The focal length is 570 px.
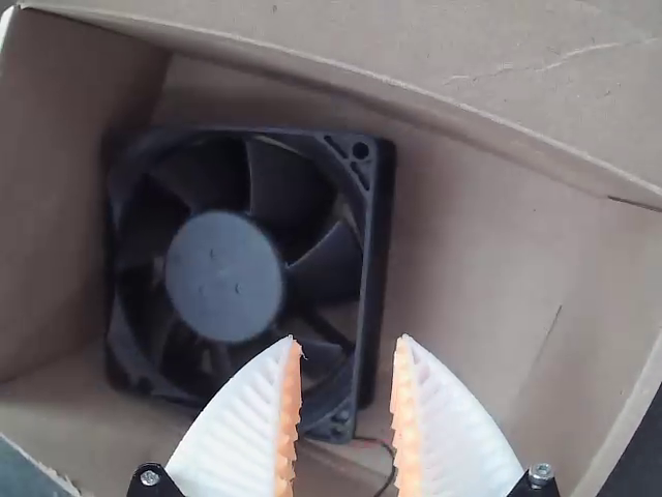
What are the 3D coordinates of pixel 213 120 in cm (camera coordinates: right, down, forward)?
(-4.5, -5.0, 19.4)

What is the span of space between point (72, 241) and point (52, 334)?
0.036m

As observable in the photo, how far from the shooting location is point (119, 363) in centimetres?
19.0

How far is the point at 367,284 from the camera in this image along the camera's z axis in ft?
0.527

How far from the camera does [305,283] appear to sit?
17.0 centimetres

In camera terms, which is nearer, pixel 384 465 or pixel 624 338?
pixel 624 338

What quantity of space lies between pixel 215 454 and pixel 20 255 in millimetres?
100

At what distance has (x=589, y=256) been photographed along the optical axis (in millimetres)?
164

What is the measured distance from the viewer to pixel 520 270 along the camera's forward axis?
0.175 meters

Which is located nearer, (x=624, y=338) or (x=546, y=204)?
(x=624, y=338)

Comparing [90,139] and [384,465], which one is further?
[384,465]

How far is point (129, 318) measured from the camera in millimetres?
188

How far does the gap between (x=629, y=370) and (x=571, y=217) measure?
83 mm

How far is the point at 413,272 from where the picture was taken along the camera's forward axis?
0.184 meters

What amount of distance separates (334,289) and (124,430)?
0.084 meters

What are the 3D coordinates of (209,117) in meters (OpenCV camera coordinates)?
(-0.046, -0.051, 0.194)

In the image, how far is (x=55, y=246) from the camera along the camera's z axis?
0.171 meters
